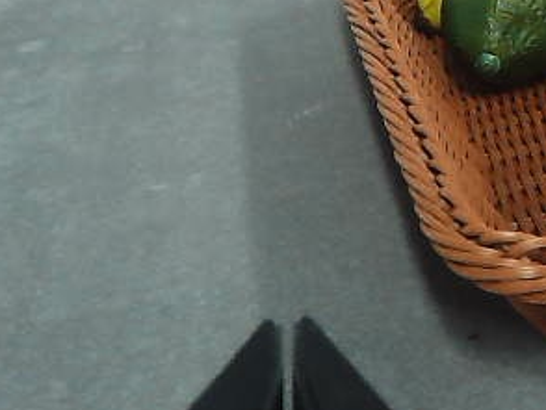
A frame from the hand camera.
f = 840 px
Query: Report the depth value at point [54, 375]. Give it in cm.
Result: 29.7
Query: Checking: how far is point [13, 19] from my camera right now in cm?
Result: 57.1
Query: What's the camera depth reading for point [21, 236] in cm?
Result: 36.5
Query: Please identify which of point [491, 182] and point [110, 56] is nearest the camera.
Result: point [491, 182]
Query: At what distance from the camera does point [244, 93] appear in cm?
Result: 42.6
